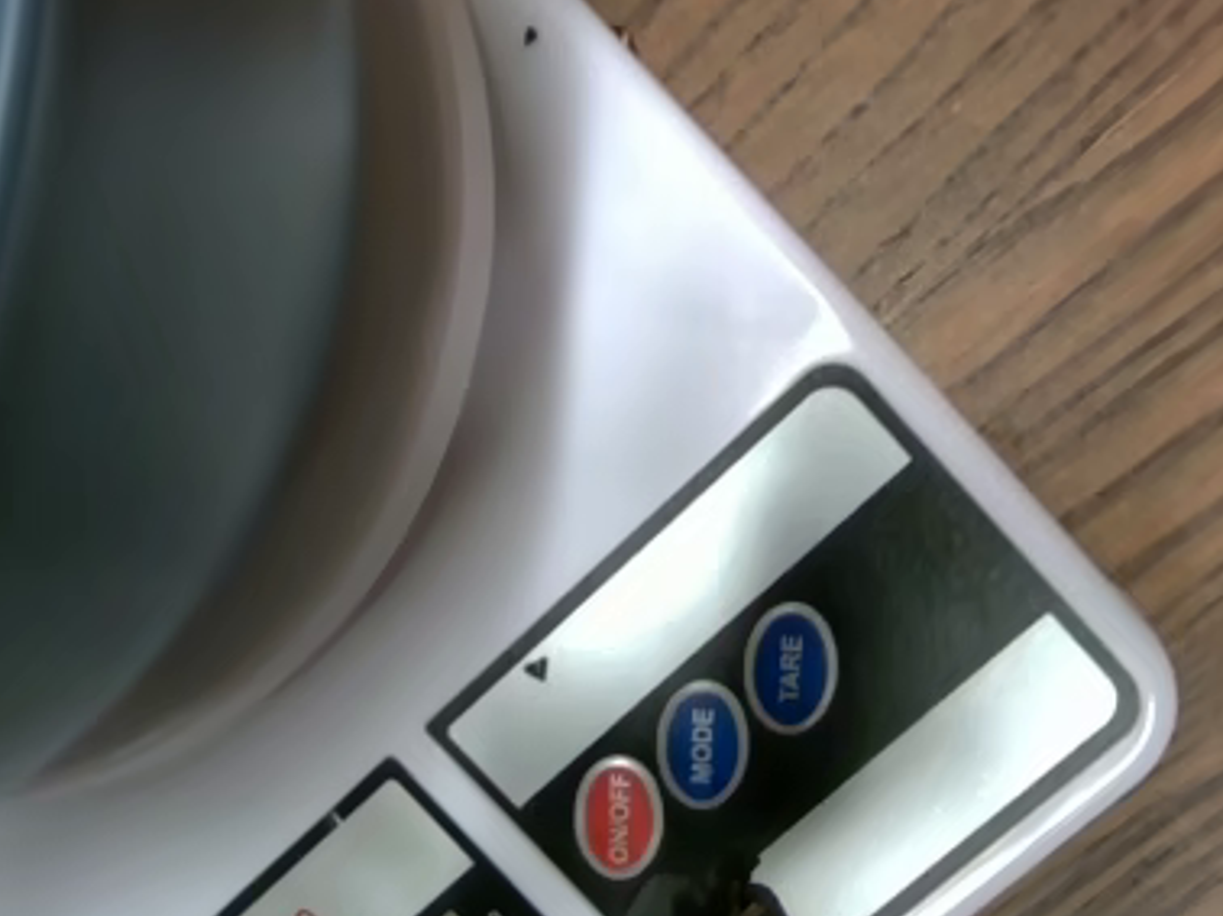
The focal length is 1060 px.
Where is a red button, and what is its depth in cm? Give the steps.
Position in the image: (622, 794)
Edges: (619, 759), (619, 878)
Size in pixels = 878 - 759 = 119 px
Physical size: about 1.5 cm
Distance from the camera = focal length * physical size / size in pixels = 1060 * 1.5 / 119 = 13.4 cm
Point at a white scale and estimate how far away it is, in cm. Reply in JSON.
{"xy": [736, 626], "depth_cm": 12.6}
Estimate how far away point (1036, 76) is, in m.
0.137
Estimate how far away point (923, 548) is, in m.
0.123
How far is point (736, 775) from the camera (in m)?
0.128
